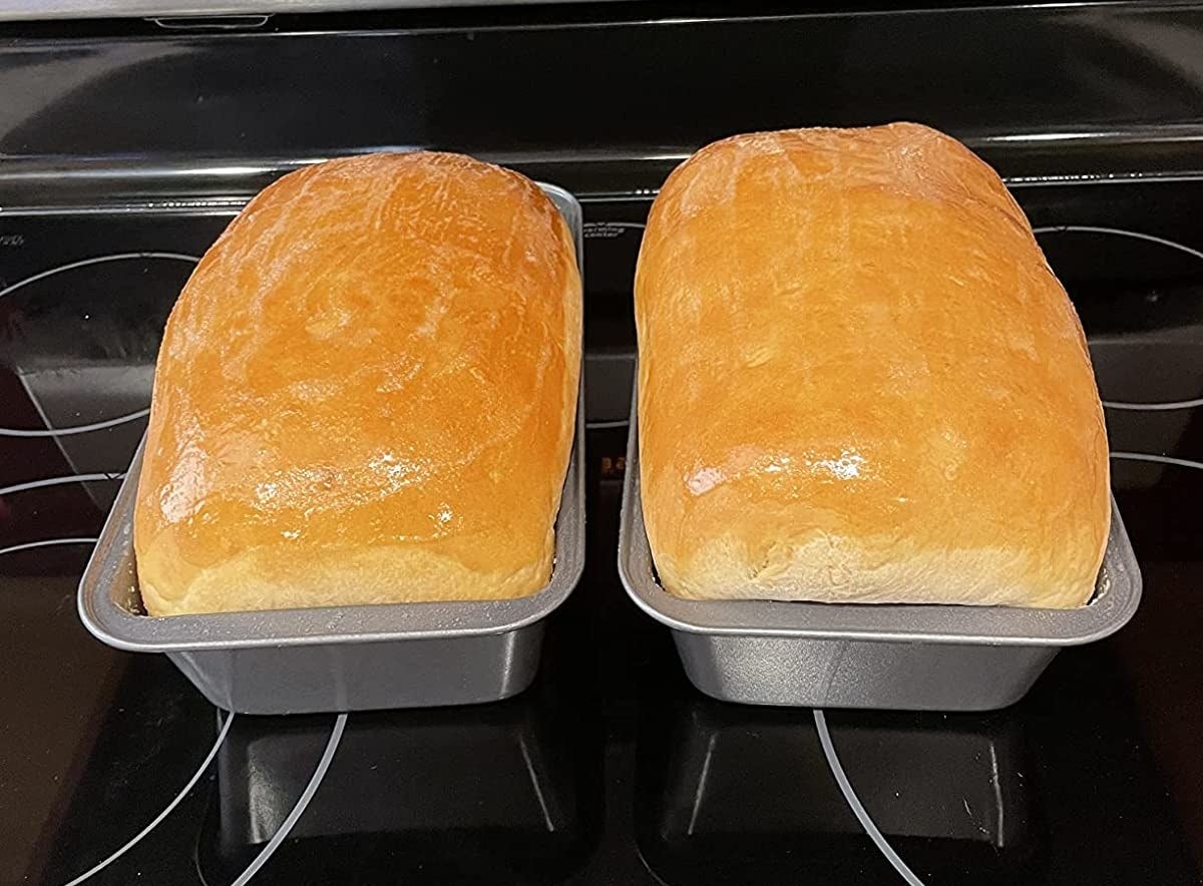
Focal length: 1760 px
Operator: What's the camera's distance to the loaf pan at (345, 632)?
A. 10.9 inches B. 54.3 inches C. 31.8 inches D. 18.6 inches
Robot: D.
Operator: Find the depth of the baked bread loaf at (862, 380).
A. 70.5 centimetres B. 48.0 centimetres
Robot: B.
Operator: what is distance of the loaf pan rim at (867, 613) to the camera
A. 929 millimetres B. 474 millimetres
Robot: B.
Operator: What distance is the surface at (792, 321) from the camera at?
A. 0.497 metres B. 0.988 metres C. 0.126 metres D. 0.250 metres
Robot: A.
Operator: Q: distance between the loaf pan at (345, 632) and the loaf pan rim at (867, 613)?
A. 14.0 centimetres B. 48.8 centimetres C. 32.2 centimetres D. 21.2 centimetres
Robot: A.
